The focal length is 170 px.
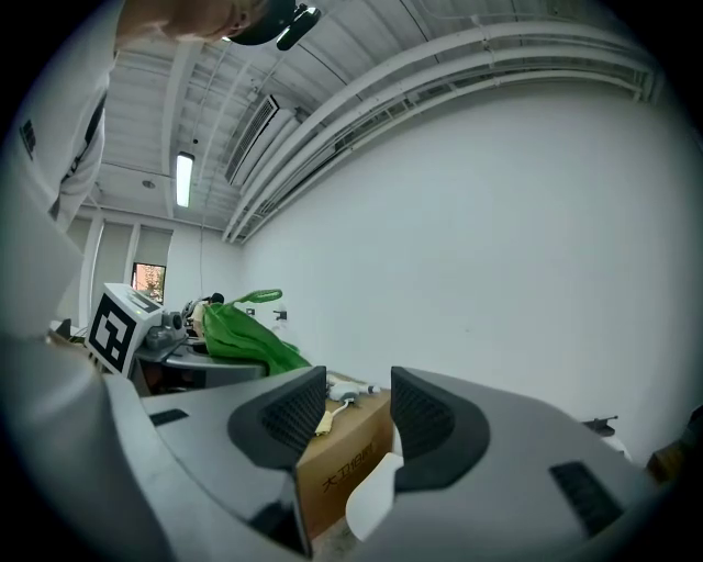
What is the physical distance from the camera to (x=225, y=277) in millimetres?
3095

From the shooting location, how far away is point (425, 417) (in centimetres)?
6.7

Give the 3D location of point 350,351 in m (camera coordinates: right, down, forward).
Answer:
(-0.020, 0.506, 1.180)

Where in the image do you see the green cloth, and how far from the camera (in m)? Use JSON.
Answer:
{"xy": [247, 335], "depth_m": 0.149}

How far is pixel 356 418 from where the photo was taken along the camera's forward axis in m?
0.667

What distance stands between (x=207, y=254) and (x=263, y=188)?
229.6 cm

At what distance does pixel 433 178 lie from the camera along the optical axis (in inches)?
35.13

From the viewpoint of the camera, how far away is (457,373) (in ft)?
2.355

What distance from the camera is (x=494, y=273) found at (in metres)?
0.662

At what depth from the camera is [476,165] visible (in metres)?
0.718

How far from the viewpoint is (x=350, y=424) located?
627 mm

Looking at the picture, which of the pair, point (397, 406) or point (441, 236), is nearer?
point (397, 406)

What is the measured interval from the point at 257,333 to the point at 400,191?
120.1 centimetres

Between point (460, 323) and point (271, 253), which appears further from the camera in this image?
point (271, 253)

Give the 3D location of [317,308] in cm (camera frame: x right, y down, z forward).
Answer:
(-32.2, 22.7, 146.5)

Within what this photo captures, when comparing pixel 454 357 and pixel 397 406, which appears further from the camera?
pixel 454 357

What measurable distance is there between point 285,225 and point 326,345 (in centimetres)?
164.9

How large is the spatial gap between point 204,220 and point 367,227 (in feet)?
11.739
